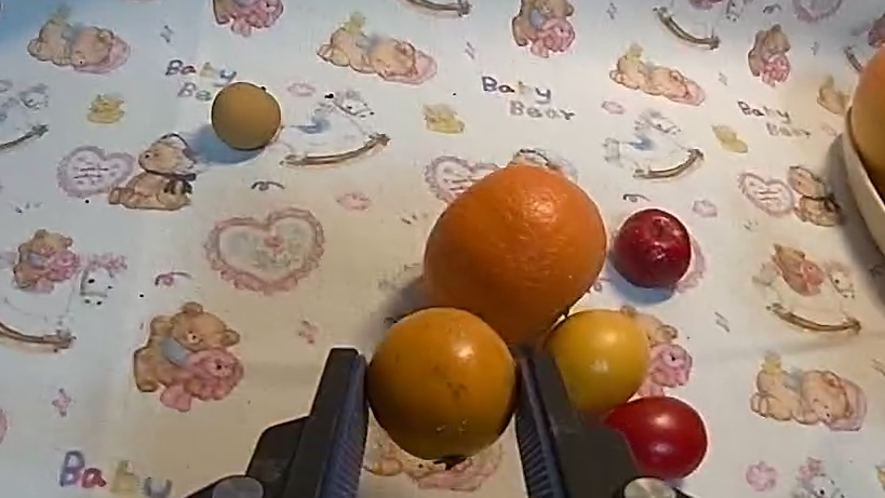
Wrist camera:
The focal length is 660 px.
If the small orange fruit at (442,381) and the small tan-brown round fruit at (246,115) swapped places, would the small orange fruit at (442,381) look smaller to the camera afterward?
yes

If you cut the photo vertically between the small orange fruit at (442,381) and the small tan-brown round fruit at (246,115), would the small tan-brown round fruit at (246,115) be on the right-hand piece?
no

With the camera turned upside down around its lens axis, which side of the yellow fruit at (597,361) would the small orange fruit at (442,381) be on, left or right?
right

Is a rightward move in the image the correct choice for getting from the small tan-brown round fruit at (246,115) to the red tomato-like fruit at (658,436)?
yes

